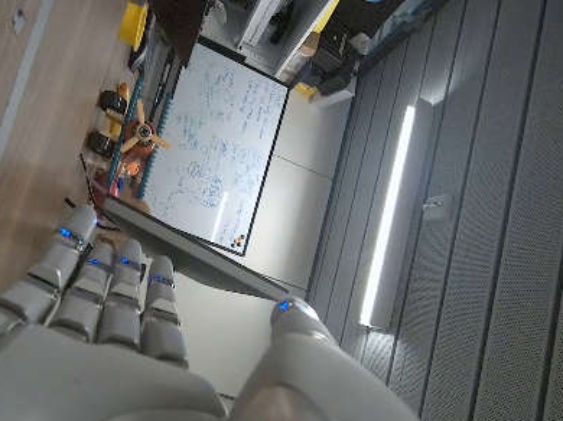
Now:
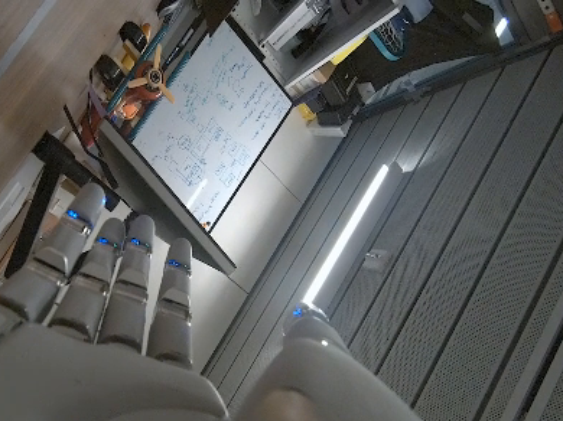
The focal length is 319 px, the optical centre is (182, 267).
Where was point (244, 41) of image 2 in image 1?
[221, 51]
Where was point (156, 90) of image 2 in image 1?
[149, 143]
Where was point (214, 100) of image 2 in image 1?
[209, 118]
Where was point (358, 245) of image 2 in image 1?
[410, 200]
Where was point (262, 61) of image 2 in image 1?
[243, 62]
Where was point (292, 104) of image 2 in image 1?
[288, 88]
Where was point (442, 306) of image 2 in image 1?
[540, 231]
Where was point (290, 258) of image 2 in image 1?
[339, 239]
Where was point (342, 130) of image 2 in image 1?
[349, 90]
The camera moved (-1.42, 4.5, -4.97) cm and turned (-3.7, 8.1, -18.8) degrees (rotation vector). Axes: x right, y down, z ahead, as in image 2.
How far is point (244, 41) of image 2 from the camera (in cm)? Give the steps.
In image 1: (221, 51)
Lens distortion: small, but non-square pixels can throw off triangulation
Estimated depth ≈ 233.0 cm
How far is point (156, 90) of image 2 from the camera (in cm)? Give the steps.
In image 1: (149, 143)
Lens distortion: small, but non-square pixels can throw off triangulation
Estimated depth ≈ 75.4 cm
